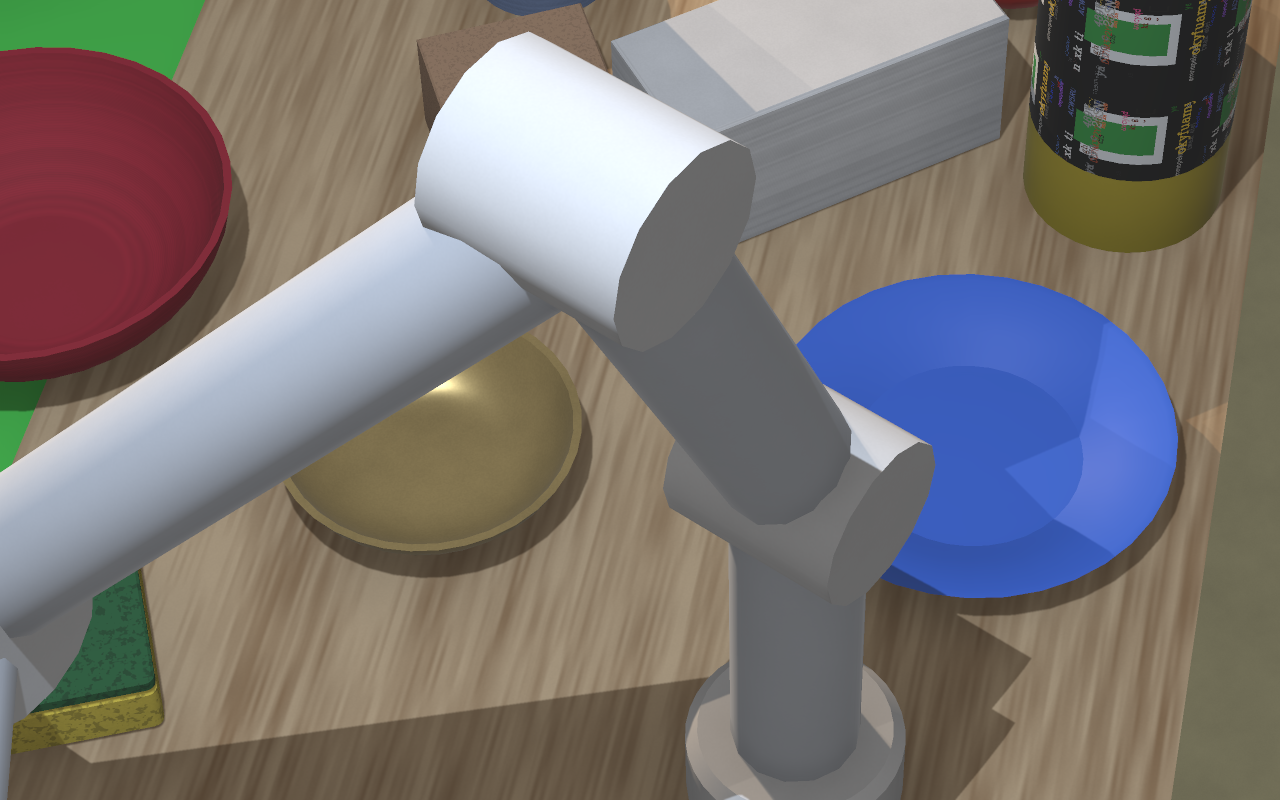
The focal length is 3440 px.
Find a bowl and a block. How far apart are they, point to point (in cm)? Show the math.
Bowl: pixel (453, 458), depth ≈ 123.7 cm
Block: pixel (828, 89), depth ≈ 126.0 cm
Offset across the image ≈ 19.2 cm
Depth offset = 126.0 − 123.7 = 2.3 cm
Straight-line distance = √(offset across the image² + depth offset²) = √(19.2² + 2.3²) = 19.3 cm
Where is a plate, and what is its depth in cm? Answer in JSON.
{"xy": [1006, 427], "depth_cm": 123.9}
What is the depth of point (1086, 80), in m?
1.233
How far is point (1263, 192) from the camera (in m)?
2.377
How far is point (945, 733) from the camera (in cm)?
116.3
